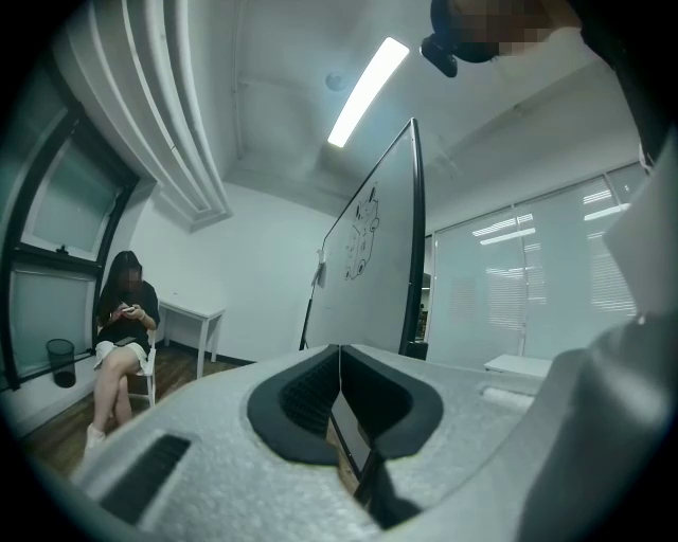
Input: What's the range from the camera to point (235, 173)? I need it in m. Use a full sentence.
Output: The camera depth at point (235, 173) is 2.17 m.
Input: Distance between point (476, 337) and point (235, 173) please
I need it in m. Use a full sentence.
Output: The straight-line distance between point (476, 337) and point (235, 173) is 4.07 m.
Input: Give the 3D distance separating point (206, 364) and point (203, 209). I need it in m. Use a full sentence.
Output: The straight-line distance between point (206, 364) and point (203, 209) is 2.21 m.
Input: Which is nearer to the camera, would you say: point (203, 209) or point (206, 364)? Use a full sentence.
Output: When point (203, 209) and point (206, 364) are compared by distance to the camera, the closer is point (206, 364).
Input: What's the camera's distance to point (319, 141)? I need it in m. Use a full sentence.
Output: The z-distance from the camera to point (319, 141) is 2.12 m.
Input: distance camera point (271, 284)
I need it in m. Use a full sentence.
Output: Point (271, 284) has a depth from the camera of 2.17 m.
Input: What's the distance between point (271, 284) and point (319, 141)? I need it in m. Use a full sentence.
Output: distance from point (271, 284) to point (319, 141) is roughly 2.33 m
